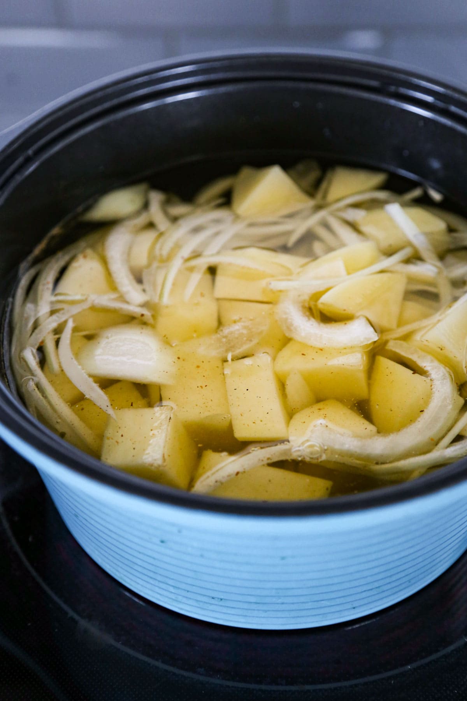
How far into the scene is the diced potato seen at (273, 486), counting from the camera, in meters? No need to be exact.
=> 0.37 m
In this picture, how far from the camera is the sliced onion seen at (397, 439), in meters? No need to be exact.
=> 0.37 m
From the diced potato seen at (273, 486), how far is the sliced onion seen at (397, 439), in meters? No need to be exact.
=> 0.05 m
